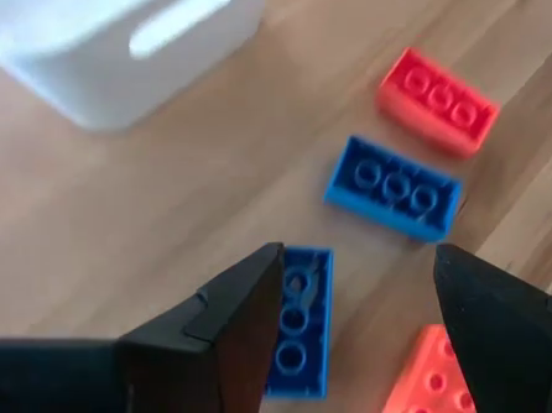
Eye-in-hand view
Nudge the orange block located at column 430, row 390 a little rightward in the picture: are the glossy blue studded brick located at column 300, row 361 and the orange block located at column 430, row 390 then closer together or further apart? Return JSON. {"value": "further apart"}
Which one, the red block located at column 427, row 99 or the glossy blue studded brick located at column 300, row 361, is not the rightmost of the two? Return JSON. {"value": "the glossy blue studded brick"}
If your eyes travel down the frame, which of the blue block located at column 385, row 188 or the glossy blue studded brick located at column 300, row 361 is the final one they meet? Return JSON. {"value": "the glossy blue studded brick"}
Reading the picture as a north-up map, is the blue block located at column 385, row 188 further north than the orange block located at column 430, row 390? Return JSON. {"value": "yes"}
